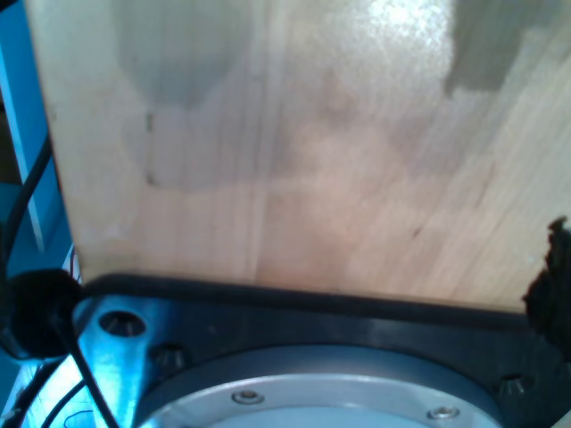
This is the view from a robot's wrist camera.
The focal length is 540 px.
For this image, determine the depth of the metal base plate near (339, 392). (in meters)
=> Around 0.142m.
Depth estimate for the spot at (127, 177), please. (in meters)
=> Around 0.115m.
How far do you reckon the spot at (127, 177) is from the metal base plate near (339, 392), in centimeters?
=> Around 7.7cm.
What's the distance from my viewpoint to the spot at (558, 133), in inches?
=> Around 4.2in.
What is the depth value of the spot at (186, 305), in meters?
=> Around 0.135m.
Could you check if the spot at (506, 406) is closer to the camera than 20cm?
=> Yes.
